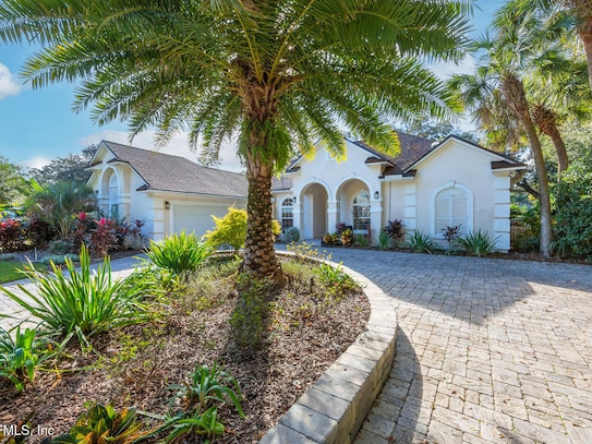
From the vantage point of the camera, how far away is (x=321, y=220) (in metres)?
21.1

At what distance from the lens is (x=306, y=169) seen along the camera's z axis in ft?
59.7

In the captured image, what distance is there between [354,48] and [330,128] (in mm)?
3820

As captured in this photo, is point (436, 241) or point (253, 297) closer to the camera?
point (253, 297)

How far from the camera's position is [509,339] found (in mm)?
4711

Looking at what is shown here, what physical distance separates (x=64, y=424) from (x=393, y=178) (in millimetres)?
15588

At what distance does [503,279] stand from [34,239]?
2048 centimetres

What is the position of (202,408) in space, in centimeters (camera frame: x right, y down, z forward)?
(-79, 155, 231)

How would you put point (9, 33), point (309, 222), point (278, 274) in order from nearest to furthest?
point (9, 33) → point (278, 274) → point (309, 222)

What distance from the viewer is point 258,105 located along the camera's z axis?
19.0 ft

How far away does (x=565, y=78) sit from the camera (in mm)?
11319

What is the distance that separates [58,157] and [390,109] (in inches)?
1752

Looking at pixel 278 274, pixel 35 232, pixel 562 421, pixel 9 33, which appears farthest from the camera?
pixel 35 232

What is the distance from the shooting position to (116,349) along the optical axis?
3260 mm

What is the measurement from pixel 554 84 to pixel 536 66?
206 centimetres

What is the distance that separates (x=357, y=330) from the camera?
13.0 ft

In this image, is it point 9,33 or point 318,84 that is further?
point 318,84

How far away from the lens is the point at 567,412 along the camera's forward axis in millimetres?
3090

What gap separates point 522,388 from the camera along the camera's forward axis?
3.46m

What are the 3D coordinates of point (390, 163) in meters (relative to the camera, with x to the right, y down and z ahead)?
(5.20, -3.28, 15.79)

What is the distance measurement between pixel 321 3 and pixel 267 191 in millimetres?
3359

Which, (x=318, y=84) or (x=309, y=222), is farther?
(x=309, y=222)

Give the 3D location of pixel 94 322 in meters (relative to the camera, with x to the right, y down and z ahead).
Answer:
(-2.56, 1.27, 3.41)
